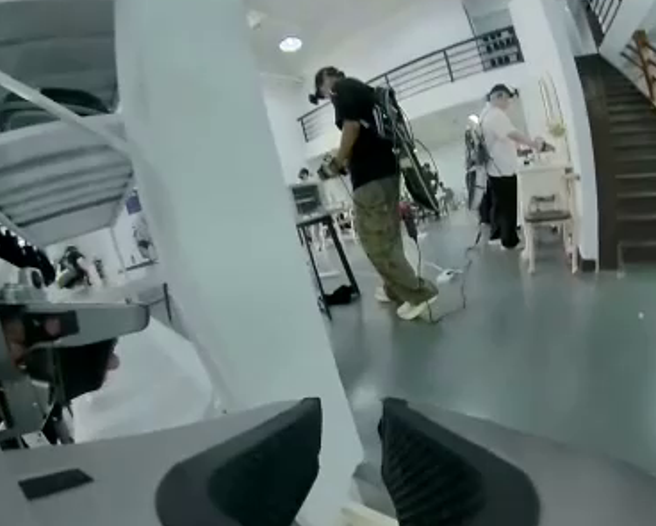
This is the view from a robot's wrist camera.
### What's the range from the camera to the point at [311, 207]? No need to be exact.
The range from the camera to the point at [311, 207] is 85 in.

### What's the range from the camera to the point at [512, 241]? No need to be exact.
The range from the camera to the point at [512, 241] is 96 in.

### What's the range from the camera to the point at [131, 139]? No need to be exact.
The range from the camera to the point at [131, 139] is 19 in.

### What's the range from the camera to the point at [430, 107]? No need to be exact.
The range from the camera to the point at [430, 107] is 225 in.

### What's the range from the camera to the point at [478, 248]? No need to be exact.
The range from the camera to the point at [478, 248] is 110 in.

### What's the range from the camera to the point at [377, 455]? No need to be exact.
The range from the camera to the point at [377, 455] is 30 in.

